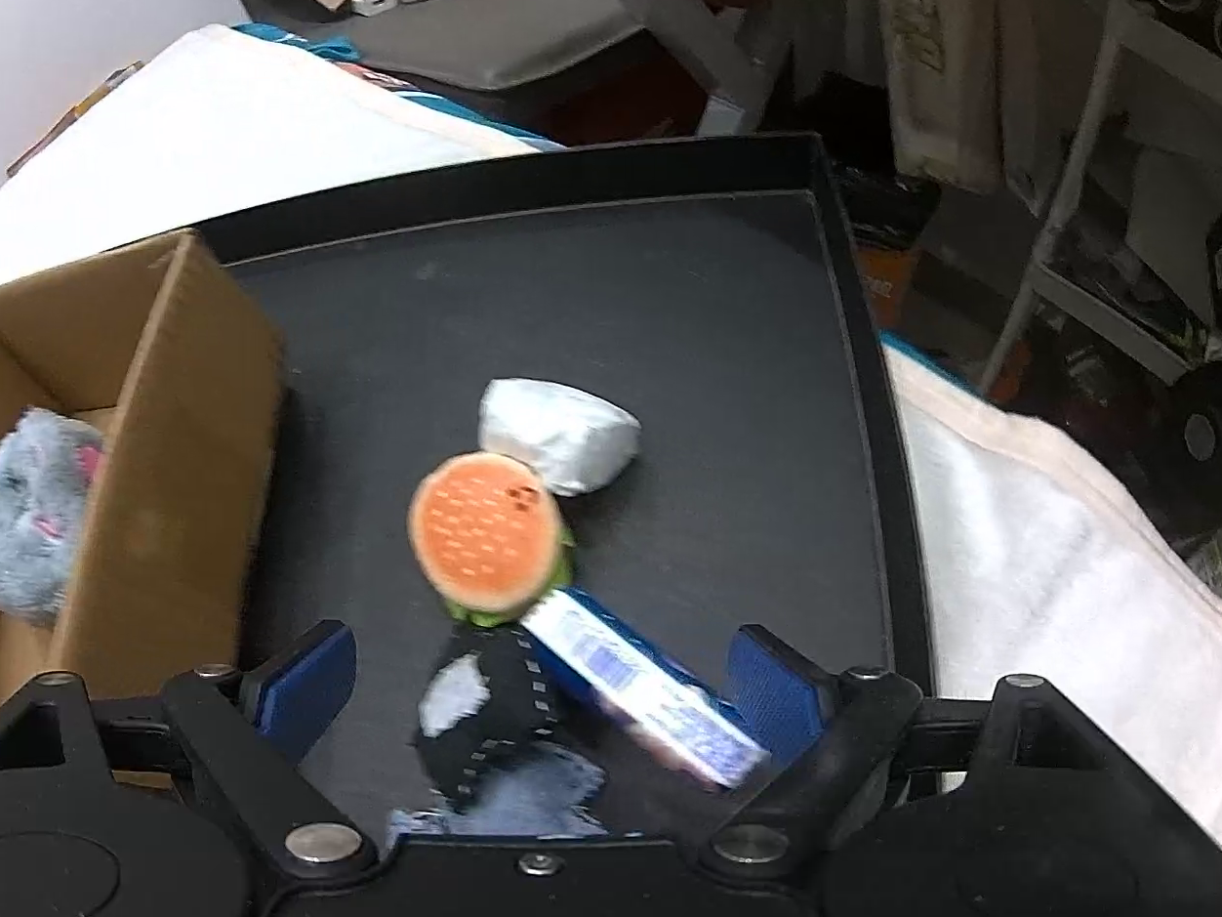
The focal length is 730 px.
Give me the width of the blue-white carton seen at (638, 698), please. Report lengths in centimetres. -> 2.0 centimetres
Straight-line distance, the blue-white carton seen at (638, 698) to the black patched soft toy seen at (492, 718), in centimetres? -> 4.4 centimetres
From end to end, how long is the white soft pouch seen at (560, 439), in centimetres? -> 5.4 centimetres
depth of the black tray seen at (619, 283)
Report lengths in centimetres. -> 30.3 centimetres
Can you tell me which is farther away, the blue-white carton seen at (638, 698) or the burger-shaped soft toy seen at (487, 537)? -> the burger-shaped soft toy
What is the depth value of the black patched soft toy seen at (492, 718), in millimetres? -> 193 millimetres
